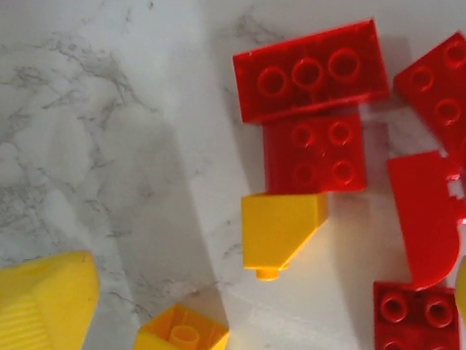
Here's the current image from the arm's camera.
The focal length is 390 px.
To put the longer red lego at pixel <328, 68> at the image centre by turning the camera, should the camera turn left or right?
right
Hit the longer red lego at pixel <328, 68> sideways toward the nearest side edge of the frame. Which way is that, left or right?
right
